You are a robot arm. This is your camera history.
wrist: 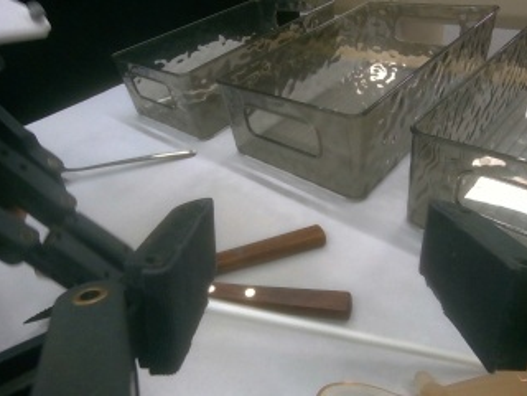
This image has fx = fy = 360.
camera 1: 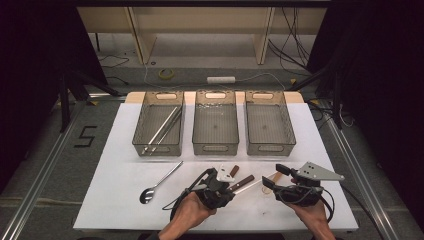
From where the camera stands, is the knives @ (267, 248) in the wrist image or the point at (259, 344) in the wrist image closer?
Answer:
The point at (259, 344) in the wrist image
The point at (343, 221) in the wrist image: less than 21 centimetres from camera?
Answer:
No
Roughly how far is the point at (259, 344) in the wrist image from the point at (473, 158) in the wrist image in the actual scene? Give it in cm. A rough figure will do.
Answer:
16 centimetres
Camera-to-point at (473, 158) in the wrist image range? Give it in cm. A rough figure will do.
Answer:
19 centimetres
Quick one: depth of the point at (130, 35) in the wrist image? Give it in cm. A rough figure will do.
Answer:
67 centimetres
